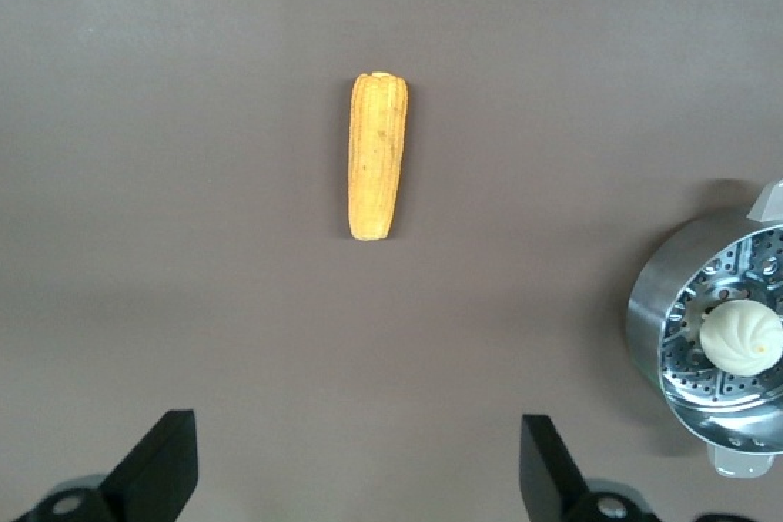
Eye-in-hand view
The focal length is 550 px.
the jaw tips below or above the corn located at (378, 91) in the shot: Below.
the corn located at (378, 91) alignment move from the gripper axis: Left: 0.005 m, up: 0.140 m.
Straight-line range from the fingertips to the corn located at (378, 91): 0.373 m.
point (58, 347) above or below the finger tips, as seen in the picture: Above.
